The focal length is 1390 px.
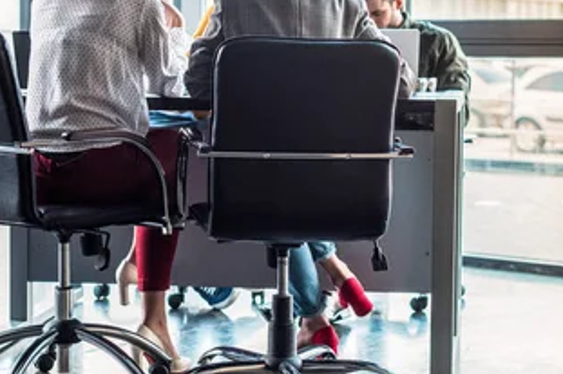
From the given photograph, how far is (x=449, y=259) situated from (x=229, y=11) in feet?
2.78

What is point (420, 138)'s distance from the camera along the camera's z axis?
417cm

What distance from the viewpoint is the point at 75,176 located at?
3434mm

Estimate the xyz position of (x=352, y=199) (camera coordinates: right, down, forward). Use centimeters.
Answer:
(16, 3, 321)

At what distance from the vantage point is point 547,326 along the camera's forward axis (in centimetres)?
456

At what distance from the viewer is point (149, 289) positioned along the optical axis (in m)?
3.75

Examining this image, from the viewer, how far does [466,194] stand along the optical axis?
5.94m

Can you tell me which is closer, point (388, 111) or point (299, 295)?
point (388, 111)

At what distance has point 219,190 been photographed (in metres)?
3.20

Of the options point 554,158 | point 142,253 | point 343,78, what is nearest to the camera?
point 343,78

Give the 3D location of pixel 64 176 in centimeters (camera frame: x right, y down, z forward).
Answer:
(-54, -3, 344)

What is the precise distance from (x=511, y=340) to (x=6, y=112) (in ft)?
6.08

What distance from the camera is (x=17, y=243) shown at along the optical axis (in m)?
4.50

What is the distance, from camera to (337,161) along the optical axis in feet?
10.5

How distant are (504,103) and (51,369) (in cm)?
263

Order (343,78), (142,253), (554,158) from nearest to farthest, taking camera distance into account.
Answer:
(343,78) → (142,253) → (554,158)

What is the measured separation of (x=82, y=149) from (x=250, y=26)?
53 cm

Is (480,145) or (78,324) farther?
(480,145)

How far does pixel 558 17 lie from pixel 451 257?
2.27m

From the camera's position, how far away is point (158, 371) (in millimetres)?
3691

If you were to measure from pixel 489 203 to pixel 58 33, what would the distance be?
291cm

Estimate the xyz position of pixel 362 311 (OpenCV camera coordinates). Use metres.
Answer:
(0.23, 0.35, 3.92)

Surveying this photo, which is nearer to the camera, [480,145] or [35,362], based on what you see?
[35,362]
